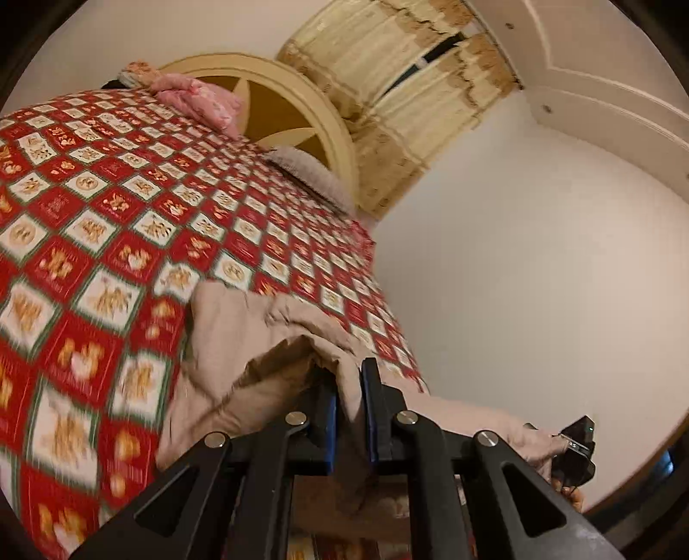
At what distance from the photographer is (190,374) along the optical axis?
24.0 centimetres

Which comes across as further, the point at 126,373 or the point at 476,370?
the point at 476,370

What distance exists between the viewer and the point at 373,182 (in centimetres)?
184.0

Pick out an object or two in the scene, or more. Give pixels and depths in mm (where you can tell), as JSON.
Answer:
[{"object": "large beige padded garment", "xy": [241, 345]}, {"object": "red checked teddy-bear cover", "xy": [108, 224]}, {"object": "white wall", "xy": [538, 259], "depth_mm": 1355}, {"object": "round cream headboard", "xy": [297, 112], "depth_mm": 1367}, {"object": "pink cloth", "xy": [198, 99], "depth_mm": 830}]

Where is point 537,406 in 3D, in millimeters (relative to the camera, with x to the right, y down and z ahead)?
(1017, 595, 1040)

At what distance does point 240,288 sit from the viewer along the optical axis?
447mm

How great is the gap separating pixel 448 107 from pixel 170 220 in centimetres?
200.6

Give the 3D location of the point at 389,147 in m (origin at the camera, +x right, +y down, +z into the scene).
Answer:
(0.313, -1.063, 1.688)

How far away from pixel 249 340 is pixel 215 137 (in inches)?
42.64

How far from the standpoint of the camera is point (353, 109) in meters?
1.449

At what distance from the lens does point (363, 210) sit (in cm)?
195.9

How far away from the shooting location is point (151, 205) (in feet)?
1.249

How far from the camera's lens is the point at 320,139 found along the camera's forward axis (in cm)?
152.2

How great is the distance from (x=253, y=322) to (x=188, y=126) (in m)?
1.001

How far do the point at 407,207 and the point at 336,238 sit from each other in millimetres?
1170

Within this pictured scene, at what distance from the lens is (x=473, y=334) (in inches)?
60.40

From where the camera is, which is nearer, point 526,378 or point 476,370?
point 526,378

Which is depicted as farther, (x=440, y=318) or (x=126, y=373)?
(x=440, y=318)
